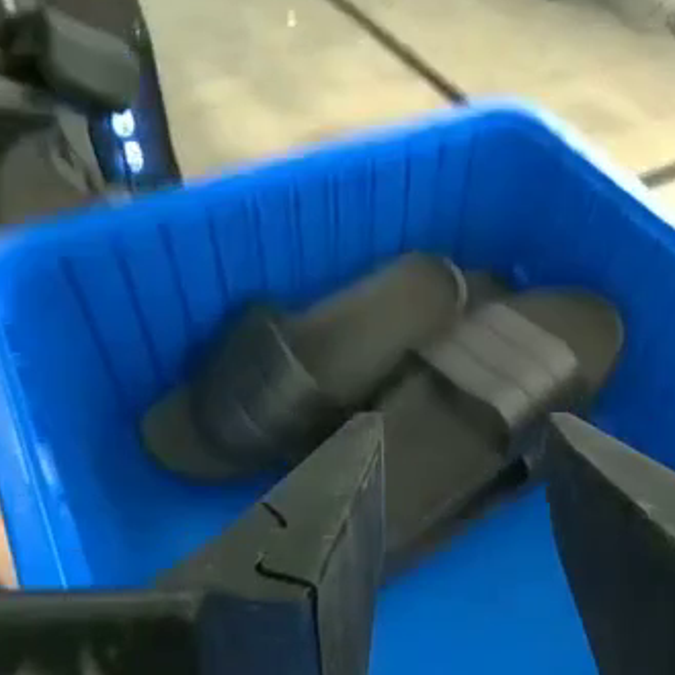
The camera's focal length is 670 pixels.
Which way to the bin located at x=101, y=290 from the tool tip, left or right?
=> Looks like left.
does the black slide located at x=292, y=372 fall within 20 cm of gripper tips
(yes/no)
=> No.
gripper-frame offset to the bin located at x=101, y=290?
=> The TCP reaches the bin located at x=101, y=290 after a tool-frame translation of 22.0 cm to the left, 8.0 cm down and 33.0 cm forward.
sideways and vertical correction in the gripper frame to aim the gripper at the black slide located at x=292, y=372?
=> Go 9.7 cm to the left and 14.2 cm down.
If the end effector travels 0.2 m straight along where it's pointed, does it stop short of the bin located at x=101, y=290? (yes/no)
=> Yes.
